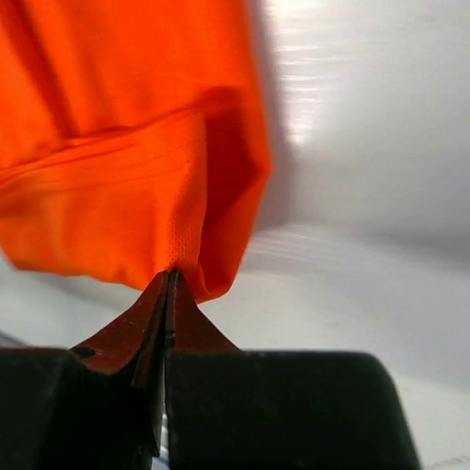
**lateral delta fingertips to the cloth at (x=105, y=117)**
The lateral shift required before the jaws line up with the cloth at (x=105, y=117) is 34 mm to the left.

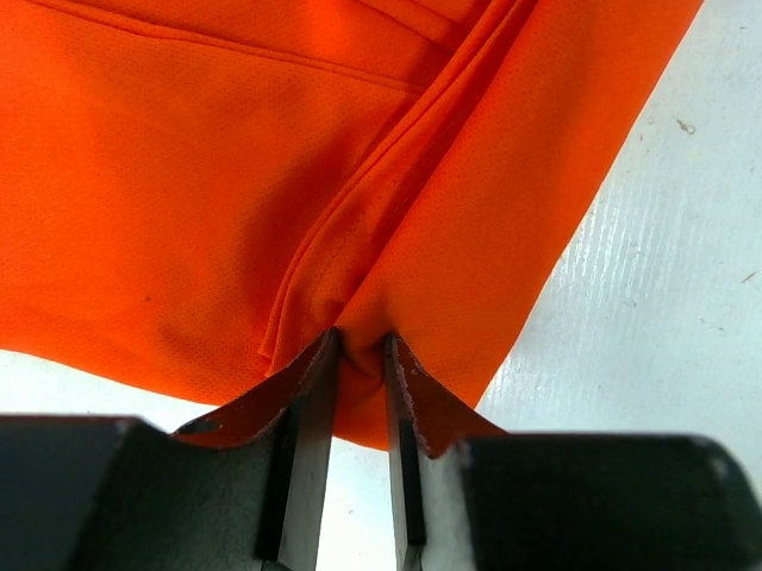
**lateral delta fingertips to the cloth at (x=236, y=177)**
The lateral shift required before the jaws line up with the cloth at (x=236, y=177) is 38 mm to the left.

